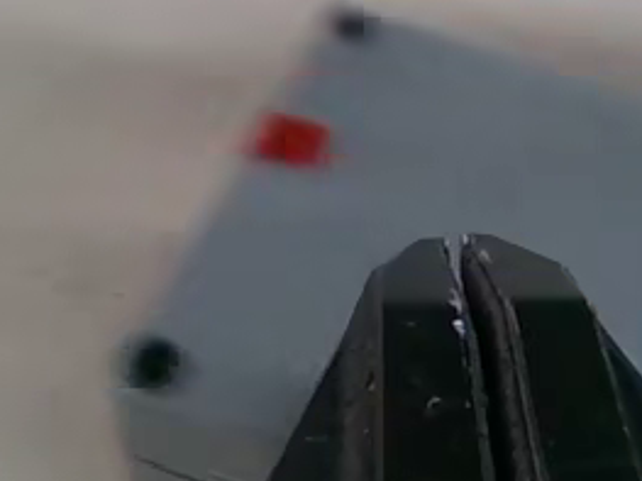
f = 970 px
nearest to cam (the spot at pixel column 296, row 125|the spot at pixel column 206, row 325) ... spot at pixel column 206, row 325
which farther the spot at pixel column 467, row 394 vs the spot at pixel column 530, row 213 ... spot at pixel column 530, row 213
direct distance the spot at pixel column 455, row 477–the spot at pixel column 618, row 128 (inches) ... 3.7
d(the spot at pixel column 467, row 394, the spot at pixel column 296, row 125) (inches) ... 3.0
